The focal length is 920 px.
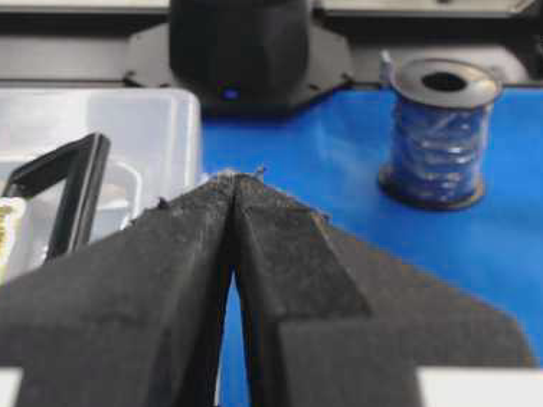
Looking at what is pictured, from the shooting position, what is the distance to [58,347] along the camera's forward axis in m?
0.081

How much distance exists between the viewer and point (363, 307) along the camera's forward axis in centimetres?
9.7

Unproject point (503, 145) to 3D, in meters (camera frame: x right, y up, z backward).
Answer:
(0.184, 0.046, -0.737)

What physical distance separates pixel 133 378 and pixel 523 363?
0.034 metres

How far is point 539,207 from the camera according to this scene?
0.663 meters

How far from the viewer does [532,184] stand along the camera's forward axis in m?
0.689

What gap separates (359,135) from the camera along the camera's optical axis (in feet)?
2.431

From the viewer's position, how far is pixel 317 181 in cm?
68.1

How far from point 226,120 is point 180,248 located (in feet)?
2.112

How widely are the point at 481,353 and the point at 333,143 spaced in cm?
65.0

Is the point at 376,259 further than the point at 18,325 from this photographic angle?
Yes

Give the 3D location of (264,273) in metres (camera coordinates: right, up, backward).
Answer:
(-0.001, -0.008, -0.105)

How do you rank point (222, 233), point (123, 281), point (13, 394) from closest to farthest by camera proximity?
point (13, 394) < point (123, 281) < point (222, 233)

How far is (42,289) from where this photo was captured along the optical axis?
97 millimetres

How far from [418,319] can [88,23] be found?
86.3cm

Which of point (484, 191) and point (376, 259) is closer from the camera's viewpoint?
point (376, 259)

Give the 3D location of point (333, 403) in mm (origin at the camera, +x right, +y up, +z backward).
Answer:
(5, -17, -77)

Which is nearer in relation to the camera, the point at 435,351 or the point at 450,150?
the point at 435,351

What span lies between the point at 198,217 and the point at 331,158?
580 millimetres

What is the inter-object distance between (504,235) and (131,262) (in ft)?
1.810

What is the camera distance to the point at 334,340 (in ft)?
0.279

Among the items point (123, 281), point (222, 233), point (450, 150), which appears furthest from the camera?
point (450, 150)

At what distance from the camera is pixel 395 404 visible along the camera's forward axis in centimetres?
7.6
